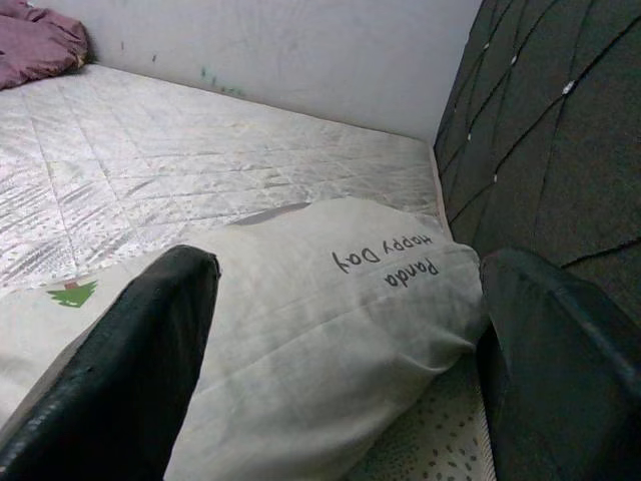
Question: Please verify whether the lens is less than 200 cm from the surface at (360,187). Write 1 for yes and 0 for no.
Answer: 1

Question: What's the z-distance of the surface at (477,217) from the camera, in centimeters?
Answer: 71.5 cm

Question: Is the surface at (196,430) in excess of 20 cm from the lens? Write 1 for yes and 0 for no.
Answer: 1

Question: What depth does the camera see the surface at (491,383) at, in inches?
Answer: 19.6 in

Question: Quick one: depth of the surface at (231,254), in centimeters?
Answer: 41.9 cm

